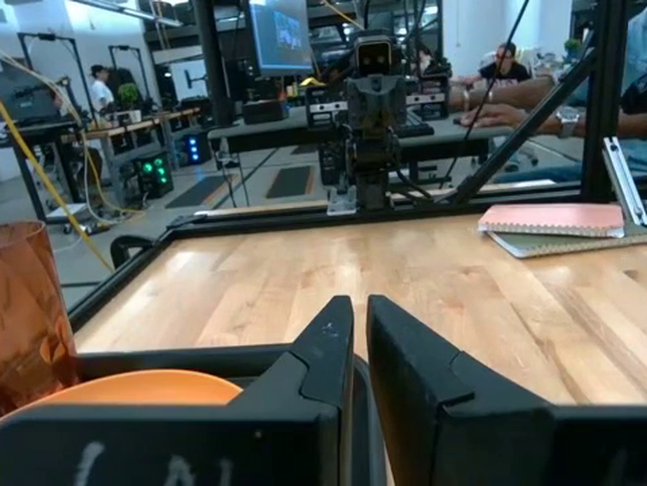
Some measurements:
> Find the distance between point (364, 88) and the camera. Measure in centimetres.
56.6 cm
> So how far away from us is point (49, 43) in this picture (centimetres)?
490.3 cm
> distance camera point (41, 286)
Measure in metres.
0.334 m
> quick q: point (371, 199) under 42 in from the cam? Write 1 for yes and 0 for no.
1
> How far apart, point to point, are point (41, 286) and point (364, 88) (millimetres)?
427 mm
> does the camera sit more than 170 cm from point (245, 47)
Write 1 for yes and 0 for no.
0
